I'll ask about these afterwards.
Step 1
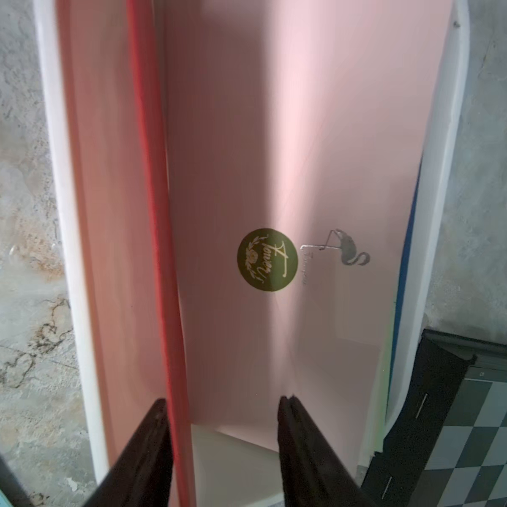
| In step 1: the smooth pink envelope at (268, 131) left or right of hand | right |
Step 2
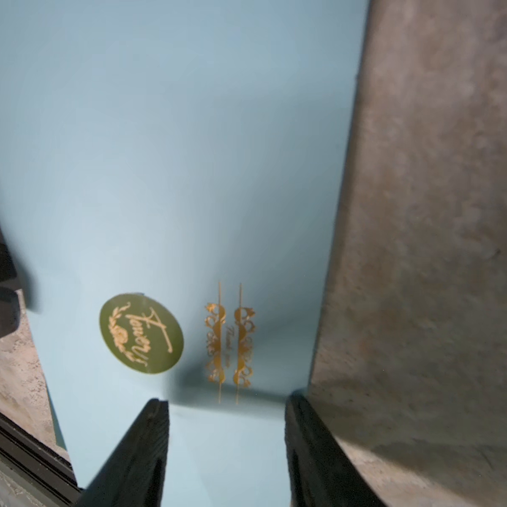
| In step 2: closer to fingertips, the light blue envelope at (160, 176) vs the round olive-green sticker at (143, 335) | the round olive-green sticker |
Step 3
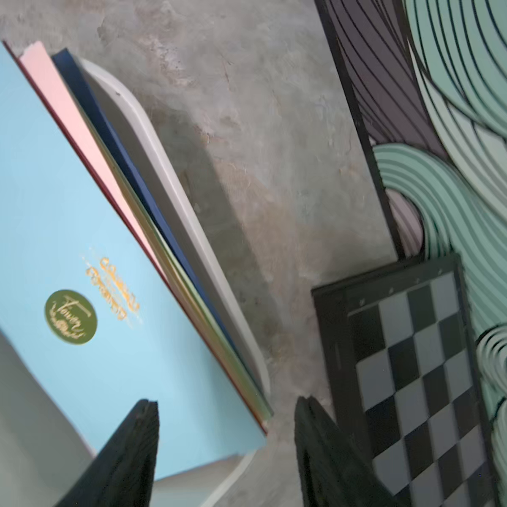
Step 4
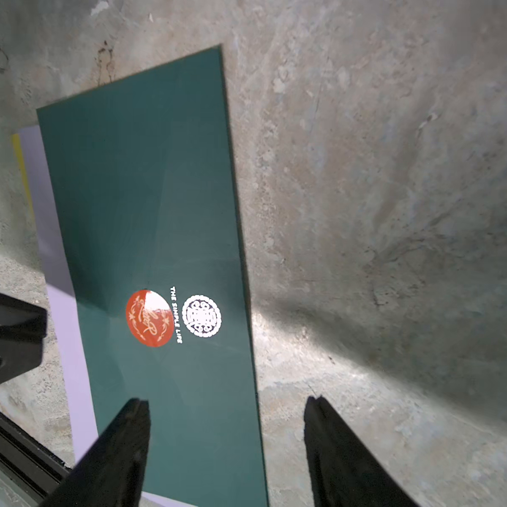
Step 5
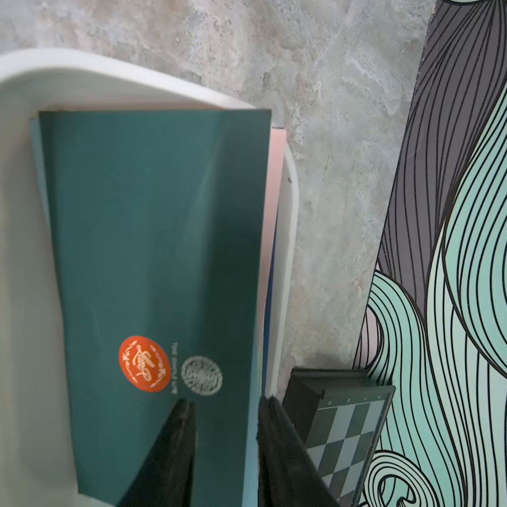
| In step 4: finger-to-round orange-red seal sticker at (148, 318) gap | 7.8 cm |
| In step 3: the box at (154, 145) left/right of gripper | left |
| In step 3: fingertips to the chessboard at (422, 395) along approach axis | 12.8 cm |
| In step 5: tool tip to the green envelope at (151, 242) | 7.0 cm |
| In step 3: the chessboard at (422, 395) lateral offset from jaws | right by 19.3 cm |
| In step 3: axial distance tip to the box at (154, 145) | 9.4 cm |
